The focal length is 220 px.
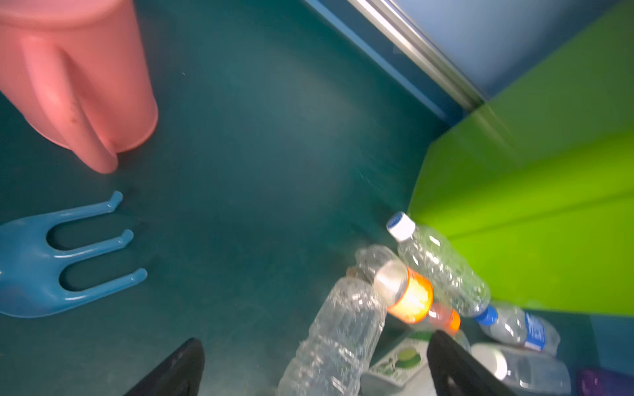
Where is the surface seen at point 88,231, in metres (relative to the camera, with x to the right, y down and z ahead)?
(-0.184, 0.010, 0.182)

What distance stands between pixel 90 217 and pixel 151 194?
0.149 ft

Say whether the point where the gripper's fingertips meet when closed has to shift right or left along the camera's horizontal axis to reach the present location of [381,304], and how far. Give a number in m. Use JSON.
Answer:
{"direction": "right", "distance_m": 0.071}

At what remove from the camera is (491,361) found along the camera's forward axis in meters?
0.29

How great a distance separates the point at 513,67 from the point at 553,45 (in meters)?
0.05

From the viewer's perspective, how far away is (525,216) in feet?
0.76

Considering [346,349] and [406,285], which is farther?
[406,285]

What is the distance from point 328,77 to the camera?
358 mm

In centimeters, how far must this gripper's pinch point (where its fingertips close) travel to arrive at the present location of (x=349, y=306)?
12.8

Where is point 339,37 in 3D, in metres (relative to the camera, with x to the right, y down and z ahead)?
(0.050, -0.303, 0.399)

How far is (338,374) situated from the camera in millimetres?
185

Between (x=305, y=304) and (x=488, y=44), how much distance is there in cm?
48.2

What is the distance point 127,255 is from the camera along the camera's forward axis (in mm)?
189

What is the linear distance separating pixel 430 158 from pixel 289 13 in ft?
1.09

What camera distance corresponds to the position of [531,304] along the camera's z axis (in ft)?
1.07

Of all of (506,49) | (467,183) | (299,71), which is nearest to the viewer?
(467,183)

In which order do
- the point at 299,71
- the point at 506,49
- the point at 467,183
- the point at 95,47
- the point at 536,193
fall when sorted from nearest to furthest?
the point at 95,47 < the point at 536,193 < the point at 467,183 < the point at 299,71 < the point at 506,49

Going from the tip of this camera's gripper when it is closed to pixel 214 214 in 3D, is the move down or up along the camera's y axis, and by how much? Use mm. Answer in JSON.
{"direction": "up", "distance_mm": 54}

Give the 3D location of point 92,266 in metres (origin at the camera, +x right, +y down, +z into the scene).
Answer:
(-0.176, 0.036, 0.178)

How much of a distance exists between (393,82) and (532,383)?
500mm

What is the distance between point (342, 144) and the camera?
1.101 ft

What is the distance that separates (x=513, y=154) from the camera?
9.85 inches

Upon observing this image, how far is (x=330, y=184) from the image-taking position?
30.5 centimetres

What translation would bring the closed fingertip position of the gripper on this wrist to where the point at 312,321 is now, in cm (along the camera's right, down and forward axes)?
(0.1, 5.7, 15.2)

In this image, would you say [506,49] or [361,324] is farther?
[506,49]

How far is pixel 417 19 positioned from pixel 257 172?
36.8 centimetres

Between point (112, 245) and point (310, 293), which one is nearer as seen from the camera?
point (112, 245)
